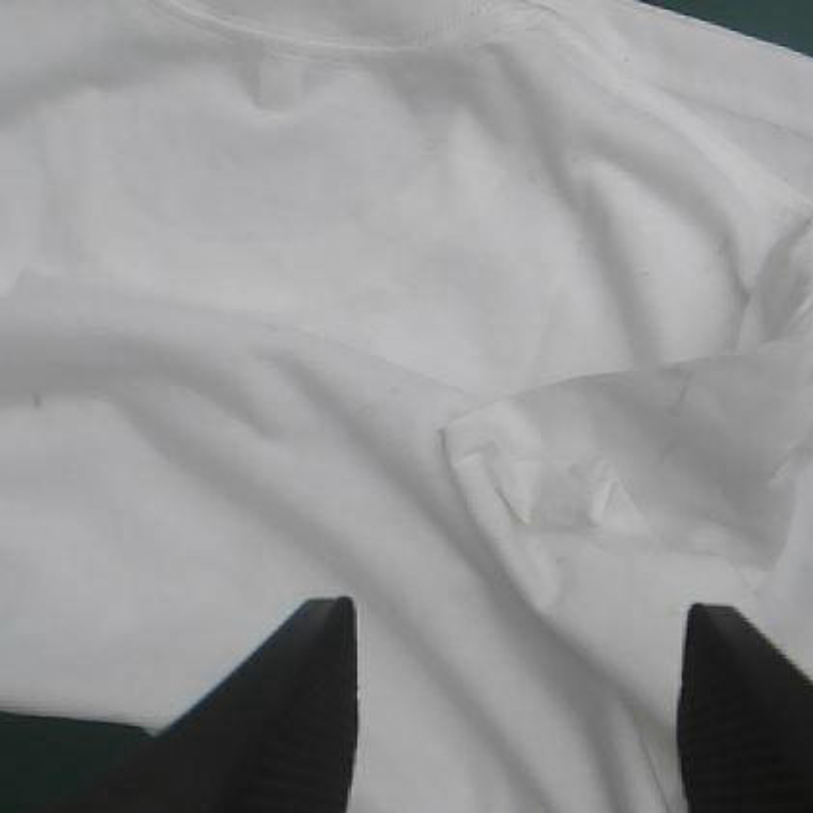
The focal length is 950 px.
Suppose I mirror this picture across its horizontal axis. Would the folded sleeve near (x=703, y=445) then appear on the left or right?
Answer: right
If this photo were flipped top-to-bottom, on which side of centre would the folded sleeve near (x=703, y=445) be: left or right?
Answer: right
